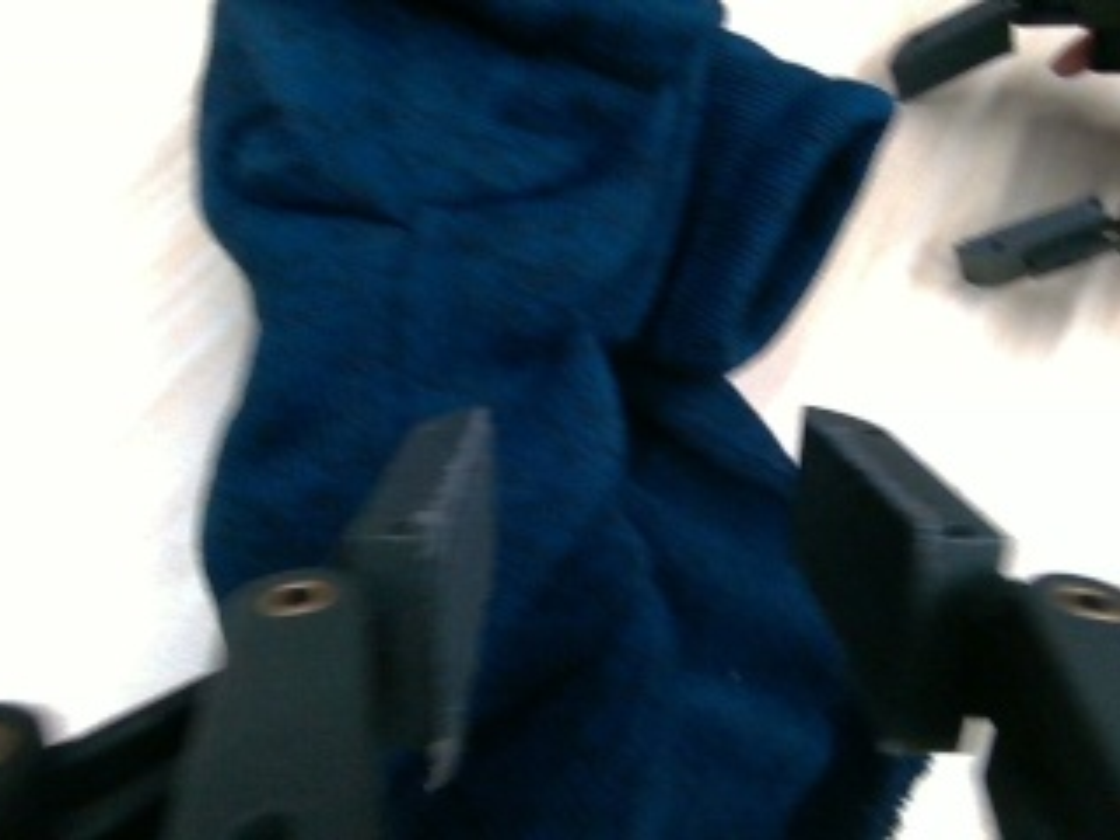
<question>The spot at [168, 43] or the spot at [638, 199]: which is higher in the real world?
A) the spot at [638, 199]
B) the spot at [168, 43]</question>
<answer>A</answer>
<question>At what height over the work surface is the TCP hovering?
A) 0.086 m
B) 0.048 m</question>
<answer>A</answer>
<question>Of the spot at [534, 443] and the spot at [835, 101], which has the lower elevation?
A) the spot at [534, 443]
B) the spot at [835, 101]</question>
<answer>A</answer>
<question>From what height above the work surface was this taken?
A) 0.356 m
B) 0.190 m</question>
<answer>B</answer>
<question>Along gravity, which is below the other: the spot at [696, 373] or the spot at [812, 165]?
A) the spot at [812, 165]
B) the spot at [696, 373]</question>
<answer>B</answer>
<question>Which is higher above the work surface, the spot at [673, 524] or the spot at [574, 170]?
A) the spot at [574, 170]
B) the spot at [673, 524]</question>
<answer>A</answer>
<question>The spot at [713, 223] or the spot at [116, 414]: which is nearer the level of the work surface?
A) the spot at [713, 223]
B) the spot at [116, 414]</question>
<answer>B</answer>
